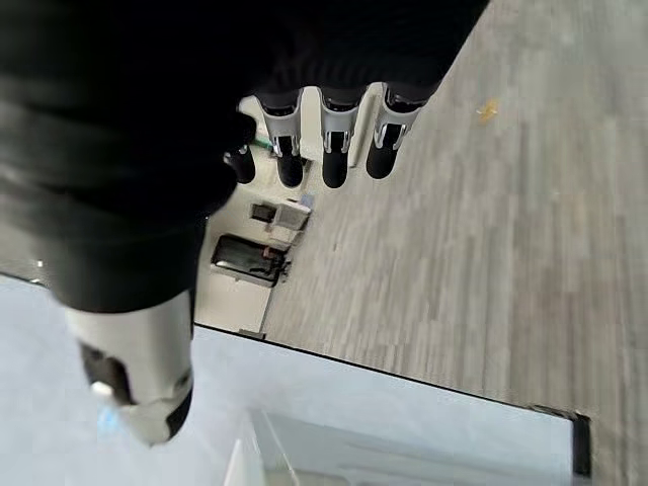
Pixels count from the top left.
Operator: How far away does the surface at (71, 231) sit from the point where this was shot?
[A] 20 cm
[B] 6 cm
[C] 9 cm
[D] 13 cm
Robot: B
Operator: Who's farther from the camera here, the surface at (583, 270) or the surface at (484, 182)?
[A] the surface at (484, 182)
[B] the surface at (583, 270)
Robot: A
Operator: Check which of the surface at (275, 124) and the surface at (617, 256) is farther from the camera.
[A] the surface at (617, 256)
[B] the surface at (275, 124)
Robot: A
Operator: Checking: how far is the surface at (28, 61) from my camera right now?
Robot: 4 cm.
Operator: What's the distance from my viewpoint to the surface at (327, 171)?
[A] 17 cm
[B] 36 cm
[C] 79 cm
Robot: A
